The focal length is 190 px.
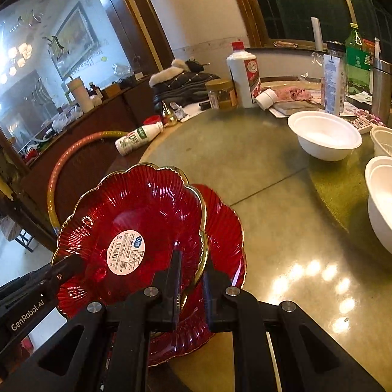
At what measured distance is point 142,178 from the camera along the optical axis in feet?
0.590

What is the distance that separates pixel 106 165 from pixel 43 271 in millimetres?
1120

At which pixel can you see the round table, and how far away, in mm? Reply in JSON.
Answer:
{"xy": [290, 217], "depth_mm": 236}

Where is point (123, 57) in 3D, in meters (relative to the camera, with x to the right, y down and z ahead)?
(-0.590, -1.182, 1.148)

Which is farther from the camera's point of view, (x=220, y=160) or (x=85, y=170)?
(x=85, y=170)

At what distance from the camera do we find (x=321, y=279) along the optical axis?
16.6 centimetres

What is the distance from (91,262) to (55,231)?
920mm

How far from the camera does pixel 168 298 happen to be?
7.3 centimetres

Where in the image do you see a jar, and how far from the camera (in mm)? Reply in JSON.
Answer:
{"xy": [221, 93], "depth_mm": 418}

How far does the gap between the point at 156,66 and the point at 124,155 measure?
1.303m

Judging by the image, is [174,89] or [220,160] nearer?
[220,160]

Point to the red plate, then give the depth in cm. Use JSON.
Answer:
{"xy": [136, 217], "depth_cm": 17.7}

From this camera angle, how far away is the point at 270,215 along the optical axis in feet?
0.815

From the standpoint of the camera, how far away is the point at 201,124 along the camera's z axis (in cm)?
47.7

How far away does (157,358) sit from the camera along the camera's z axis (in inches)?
3.47

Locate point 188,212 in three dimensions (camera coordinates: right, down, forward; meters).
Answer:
(-0.006, 0.013, 0.145)

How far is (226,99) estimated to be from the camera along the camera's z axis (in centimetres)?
42.7

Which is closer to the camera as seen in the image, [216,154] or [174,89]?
[216,154]

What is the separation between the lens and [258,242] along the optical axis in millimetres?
226

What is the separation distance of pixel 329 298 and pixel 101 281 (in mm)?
246

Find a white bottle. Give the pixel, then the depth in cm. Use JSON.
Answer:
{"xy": [245, 77], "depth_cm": 38.4}
